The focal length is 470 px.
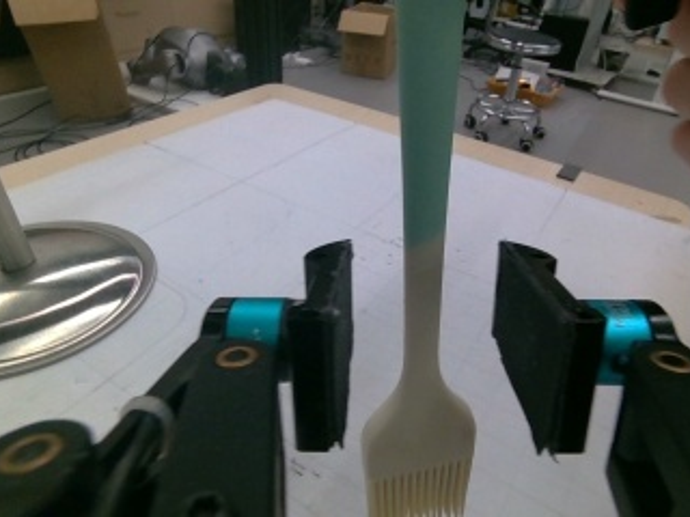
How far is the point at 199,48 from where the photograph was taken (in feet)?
7.911

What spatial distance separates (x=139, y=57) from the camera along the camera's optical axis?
2524mm

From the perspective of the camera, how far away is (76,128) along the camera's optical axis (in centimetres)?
211.1

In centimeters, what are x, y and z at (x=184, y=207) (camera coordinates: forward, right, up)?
(39.4, -13.1, 4.2)

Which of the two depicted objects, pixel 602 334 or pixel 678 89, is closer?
pixel 602 334

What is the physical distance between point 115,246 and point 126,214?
0.055m

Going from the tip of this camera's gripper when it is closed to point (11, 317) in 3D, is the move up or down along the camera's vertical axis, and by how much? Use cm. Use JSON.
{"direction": "down", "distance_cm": 2.6}

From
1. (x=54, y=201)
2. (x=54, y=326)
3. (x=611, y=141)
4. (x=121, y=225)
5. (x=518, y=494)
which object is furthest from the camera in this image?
(x=611, y=141)

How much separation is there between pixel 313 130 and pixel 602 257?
33.7 cm

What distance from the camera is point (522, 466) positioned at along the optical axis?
0.219m

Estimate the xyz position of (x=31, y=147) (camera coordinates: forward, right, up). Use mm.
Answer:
(1953, -1247, 444)

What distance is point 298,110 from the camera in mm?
593

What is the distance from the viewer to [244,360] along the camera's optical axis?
0.068m

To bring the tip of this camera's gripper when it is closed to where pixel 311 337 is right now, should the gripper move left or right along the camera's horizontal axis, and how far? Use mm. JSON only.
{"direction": "left", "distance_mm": 23}

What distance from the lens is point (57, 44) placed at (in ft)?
6.324

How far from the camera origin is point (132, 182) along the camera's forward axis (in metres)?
0.423

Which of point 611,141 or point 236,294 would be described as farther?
point 611,141

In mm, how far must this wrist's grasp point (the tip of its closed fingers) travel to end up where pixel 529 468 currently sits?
158

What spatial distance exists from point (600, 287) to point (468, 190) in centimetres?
15.7

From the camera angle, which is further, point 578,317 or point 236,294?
point 236,294

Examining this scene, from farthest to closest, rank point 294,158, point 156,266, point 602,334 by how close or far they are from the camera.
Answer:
1. point 294,158
2. point 156,266
3. point 602,334

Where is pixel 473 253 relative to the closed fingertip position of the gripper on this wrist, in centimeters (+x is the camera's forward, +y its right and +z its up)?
(24.8, 8.3, 1.2)

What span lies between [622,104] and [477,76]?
3.186 feet

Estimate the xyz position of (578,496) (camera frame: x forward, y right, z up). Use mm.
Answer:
(207, 108, -110)

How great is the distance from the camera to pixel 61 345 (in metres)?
0.266

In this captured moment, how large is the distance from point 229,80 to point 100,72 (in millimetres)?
558

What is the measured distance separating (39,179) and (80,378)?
245 millimetres
